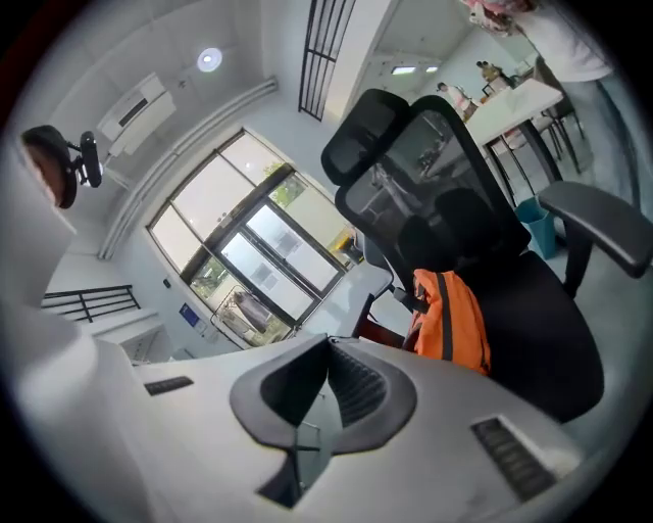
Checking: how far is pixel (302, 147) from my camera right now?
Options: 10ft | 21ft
10ft
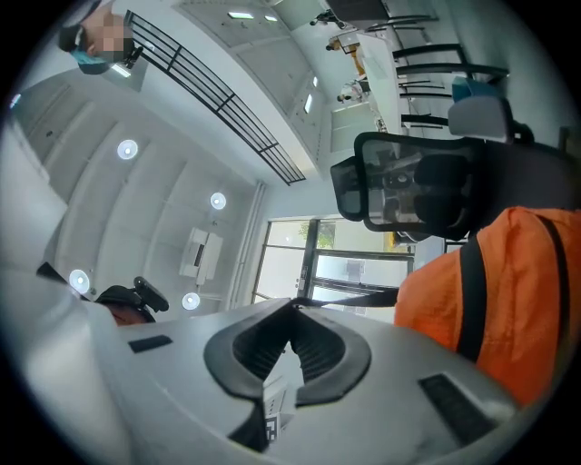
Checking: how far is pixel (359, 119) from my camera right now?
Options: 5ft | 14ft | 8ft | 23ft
14ft
